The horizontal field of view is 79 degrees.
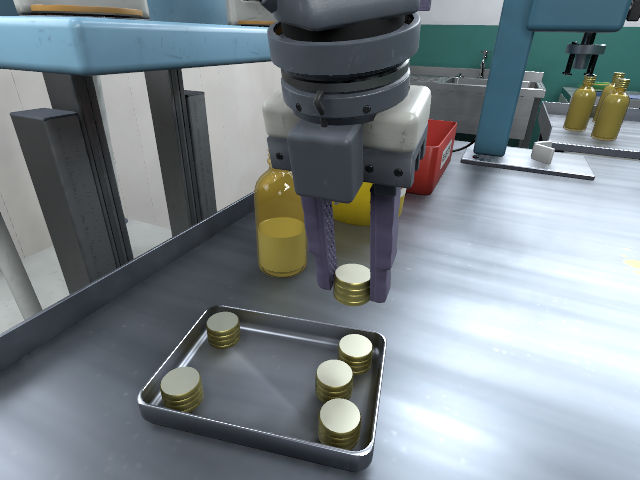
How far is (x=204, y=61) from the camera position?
1.647 feet

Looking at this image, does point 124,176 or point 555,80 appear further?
point 555,80

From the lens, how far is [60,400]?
0.299m

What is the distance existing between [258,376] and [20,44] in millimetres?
395

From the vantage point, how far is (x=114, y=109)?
1341 mm

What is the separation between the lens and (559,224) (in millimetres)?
609

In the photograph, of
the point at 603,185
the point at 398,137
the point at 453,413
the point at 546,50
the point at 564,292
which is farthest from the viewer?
the point at 546,50

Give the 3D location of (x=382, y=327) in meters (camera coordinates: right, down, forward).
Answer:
(0.061, 0.086, 0.383)

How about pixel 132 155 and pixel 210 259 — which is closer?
pixel 210 259

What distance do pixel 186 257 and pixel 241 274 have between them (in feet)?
0.277

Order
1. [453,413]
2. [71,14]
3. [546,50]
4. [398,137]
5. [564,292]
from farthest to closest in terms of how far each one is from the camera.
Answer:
[546,50] > [564,292] > [71,14] > [453,413] > [398,137]

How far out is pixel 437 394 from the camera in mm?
312

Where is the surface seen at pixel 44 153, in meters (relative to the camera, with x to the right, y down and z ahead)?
(-0.416, -0.131, 0.591)

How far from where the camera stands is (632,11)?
2.407 ft

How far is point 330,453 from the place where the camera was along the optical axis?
247mm

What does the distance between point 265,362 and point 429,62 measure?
3.259 m

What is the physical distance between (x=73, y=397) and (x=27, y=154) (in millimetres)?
480

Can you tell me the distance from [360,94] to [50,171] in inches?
24.16

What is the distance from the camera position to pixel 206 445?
0.269m

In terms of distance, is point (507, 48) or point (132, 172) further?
point (132, 172)

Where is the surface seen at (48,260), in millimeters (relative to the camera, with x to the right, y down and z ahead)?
(-707, 53, 1019)

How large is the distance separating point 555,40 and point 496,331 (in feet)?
10.187

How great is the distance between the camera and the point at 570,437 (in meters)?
0.281
